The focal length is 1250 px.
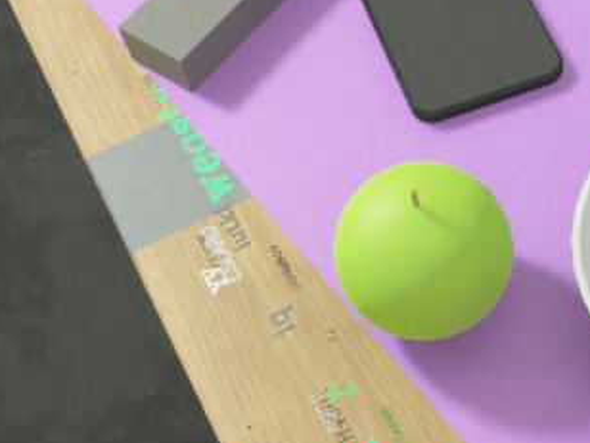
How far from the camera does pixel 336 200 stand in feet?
1.848

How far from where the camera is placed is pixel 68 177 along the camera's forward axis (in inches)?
63.12

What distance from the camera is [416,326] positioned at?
0.481m

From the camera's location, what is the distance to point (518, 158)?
55.9 cm
